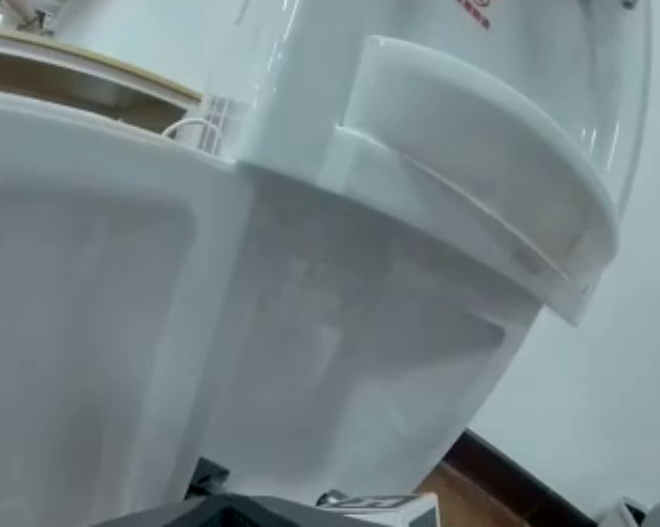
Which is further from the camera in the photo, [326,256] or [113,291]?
[326,256]

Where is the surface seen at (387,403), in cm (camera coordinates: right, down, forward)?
(6.8, 14.8, 32.7)

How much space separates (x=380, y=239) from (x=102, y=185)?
5.03 inches

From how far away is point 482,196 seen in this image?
0.133 metres

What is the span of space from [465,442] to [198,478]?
692 millimetres

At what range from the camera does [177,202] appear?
0.288 feet

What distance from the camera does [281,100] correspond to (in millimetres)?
96

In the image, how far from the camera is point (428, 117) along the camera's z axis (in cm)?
10.6

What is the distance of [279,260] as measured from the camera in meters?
0.151

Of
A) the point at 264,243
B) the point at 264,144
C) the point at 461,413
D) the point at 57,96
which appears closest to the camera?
the point at 264,144

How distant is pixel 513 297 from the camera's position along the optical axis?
0.244m

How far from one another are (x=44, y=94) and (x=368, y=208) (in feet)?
5.777

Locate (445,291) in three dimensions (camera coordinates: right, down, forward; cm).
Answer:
(7.3, 1.6, 20.5)

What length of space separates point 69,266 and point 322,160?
3.32 inches

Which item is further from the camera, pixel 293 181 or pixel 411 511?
pixel 411 511

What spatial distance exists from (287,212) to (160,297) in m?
0.066

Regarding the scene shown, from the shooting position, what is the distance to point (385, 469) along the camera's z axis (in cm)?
30.9

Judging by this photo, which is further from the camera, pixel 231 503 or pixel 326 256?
pixel 326 256

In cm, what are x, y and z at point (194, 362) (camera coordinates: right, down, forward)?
(-5.9, 4.3, 12.5)

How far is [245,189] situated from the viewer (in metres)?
0.113

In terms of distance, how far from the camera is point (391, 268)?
17.6 centimetres

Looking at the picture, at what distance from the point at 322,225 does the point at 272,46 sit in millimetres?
77

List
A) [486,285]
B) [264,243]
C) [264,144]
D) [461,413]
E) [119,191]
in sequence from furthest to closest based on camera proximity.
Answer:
1. [461,413]
2. [486,285]
3. [264,243]
4. [264,144]
5. [119,191]
